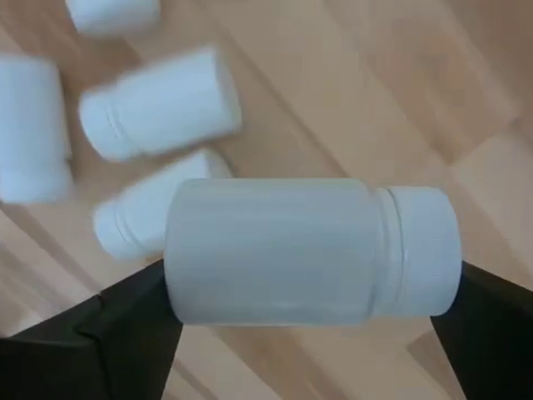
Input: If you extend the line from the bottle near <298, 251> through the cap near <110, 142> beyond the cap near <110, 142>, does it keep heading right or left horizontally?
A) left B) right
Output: A
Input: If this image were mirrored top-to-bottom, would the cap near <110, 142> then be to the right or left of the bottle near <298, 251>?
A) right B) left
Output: B
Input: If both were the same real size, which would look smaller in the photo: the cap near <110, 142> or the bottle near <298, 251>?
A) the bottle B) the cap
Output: B
